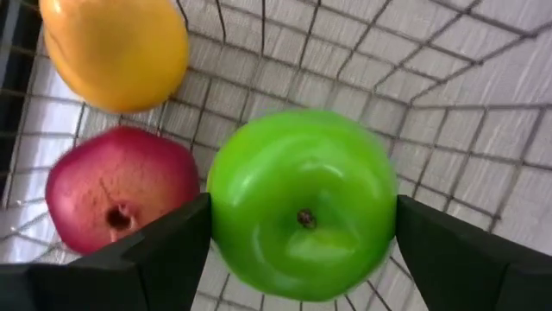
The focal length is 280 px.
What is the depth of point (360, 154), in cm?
9.8
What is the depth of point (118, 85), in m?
0.14
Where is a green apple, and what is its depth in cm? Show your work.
Location: (302, 203)
Opposite edges: (212, 205), (395, 205)
Size in pixels = 395 − 212 = 183 px
True size ≈ 6.5 cm
Depth = focal length × true size / size in pixels = 280 × 6.5 / 183 = 9.9 cm
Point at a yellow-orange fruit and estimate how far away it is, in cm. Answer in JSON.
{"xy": [116, 53], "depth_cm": 13.3}
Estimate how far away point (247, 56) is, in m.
0.20
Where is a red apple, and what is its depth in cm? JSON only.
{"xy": [116, 186], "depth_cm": 13.2}
